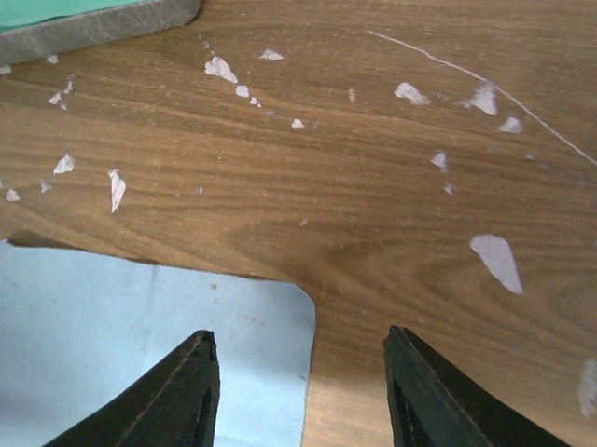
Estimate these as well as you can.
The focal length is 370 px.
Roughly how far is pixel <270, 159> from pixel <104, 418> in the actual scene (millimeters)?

Around 92 millimeters.

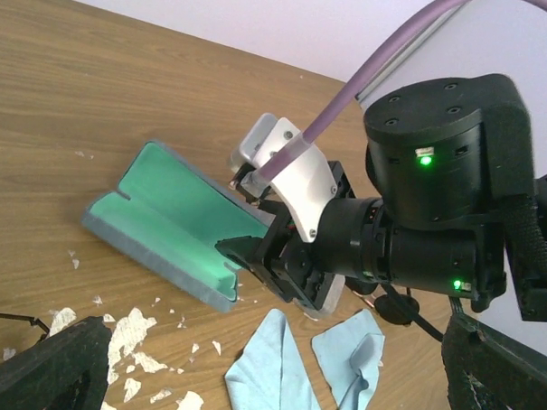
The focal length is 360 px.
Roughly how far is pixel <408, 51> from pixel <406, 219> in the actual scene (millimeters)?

Around 772 millimeters.

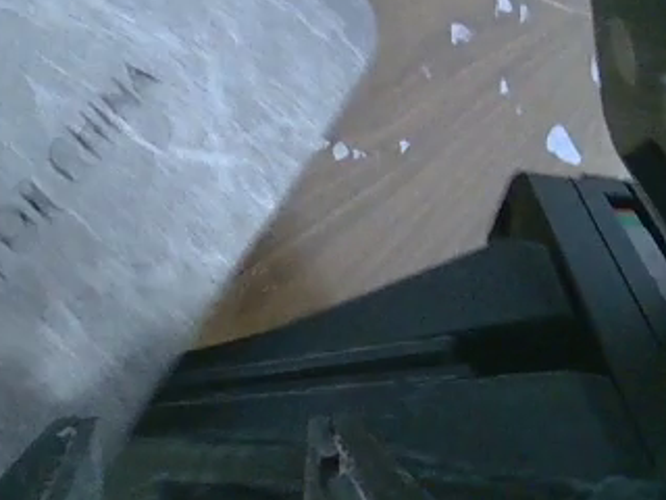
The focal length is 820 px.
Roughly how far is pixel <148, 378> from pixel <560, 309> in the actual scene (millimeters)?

Around 61 millimeters.

